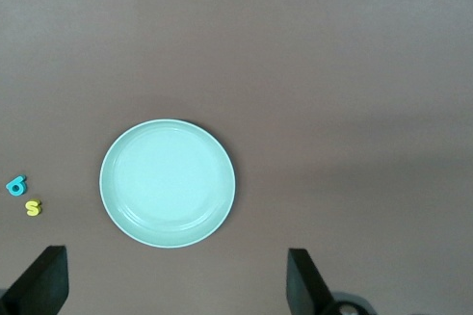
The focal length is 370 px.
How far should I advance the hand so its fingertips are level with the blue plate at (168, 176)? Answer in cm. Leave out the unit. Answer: 39.5
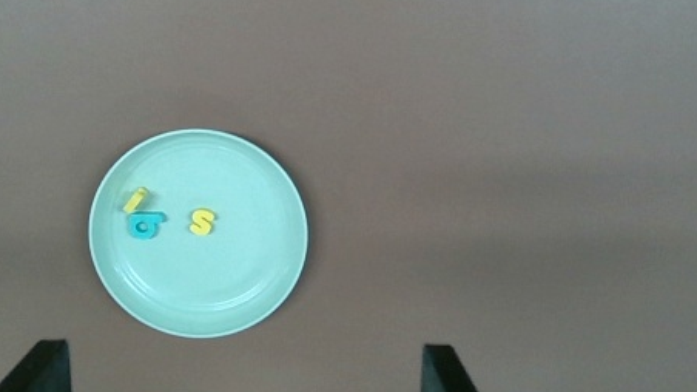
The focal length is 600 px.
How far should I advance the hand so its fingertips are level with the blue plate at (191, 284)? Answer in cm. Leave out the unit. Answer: 39.6
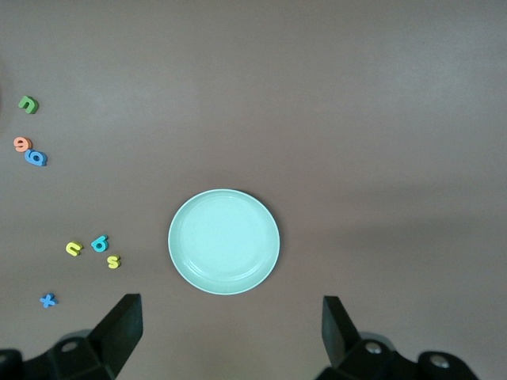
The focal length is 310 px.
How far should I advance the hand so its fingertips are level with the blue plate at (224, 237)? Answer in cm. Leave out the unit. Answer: 39.5
